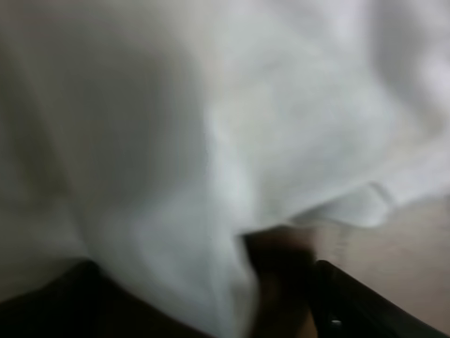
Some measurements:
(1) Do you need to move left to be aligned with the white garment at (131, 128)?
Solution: Yep.
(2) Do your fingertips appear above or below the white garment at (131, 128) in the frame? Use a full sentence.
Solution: The fingertips appear below the white garment at (131, 128) in the frame.
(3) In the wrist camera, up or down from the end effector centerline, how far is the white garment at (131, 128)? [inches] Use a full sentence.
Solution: In the wrist camera image, the vertical offset of the white garment at (131, 128) from the gripper's pointing line is 1.7 inches up.
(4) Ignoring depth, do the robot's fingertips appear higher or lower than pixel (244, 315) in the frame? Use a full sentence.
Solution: In the frame, the robot's fingertips appear higher than pixel (244, 315).
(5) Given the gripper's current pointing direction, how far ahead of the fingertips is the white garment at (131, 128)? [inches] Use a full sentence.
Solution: Ignoring sideways offset, the white garment at (131, 128) is ahead of the fingertips along the gripper's axis by 0.6 inches.
